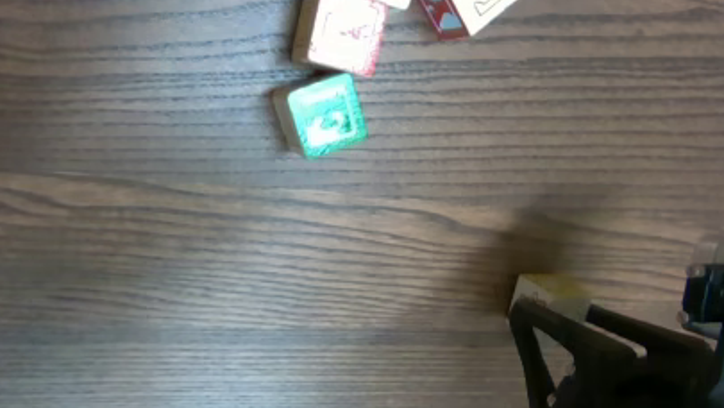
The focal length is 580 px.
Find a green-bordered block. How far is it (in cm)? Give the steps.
Pixel: (315, 108)
Edges: (310, 83), (332, 152)
Size in pixels = sqrt((332 - 310)^2 + (152 - 83)^2) = 72 px
Real size: about 3.0 cm
Distance from the camera = focal length * real size / size in pixels = 580 * 3.0 / 72 = 24.2 cm
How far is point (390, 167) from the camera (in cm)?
29.4
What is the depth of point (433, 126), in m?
0.294
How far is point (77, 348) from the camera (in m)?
0.279
